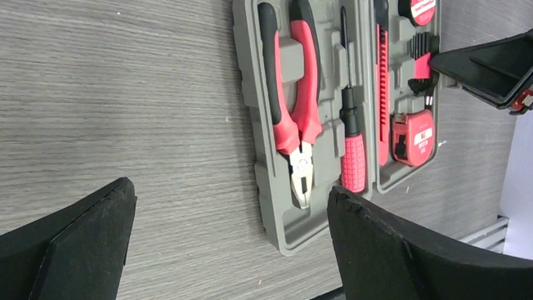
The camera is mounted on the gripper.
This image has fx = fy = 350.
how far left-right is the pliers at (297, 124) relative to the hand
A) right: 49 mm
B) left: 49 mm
A
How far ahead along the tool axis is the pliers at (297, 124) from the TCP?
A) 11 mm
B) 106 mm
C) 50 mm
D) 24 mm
B
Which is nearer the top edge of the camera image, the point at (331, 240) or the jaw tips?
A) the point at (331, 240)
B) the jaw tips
B
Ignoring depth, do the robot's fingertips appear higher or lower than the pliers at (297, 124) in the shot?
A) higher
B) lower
B
